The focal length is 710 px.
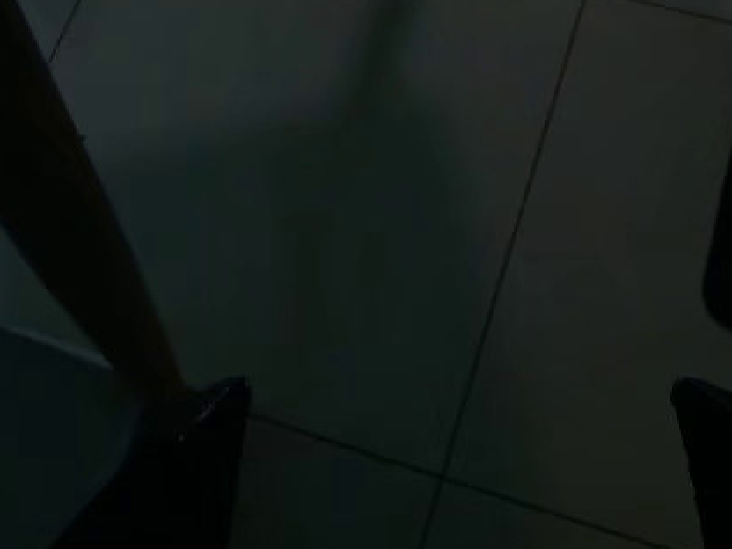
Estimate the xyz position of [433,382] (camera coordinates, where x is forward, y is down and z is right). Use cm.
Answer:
(68.7, 10.7, 6.7)

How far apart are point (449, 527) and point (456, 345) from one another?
0.17m

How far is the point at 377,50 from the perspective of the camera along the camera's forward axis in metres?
0.83

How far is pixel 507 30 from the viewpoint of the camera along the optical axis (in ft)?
2.68

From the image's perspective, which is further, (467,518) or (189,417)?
(467,518)

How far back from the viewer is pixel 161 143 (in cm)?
82.9

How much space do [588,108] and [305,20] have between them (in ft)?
1.14

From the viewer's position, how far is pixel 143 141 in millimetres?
831

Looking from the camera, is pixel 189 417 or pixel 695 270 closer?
pixel 189 417

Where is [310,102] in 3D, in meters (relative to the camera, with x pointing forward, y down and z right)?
(0.825, -0.196, -0.062)

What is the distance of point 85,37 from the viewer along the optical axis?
87.0 centimetres

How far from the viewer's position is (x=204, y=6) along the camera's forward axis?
34.18 inches

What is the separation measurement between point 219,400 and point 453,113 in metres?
0.73

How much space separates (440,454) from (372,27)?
0.50 m

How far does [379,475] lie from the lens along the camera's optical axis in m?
0.67

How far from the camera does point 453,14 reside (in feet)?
2.73
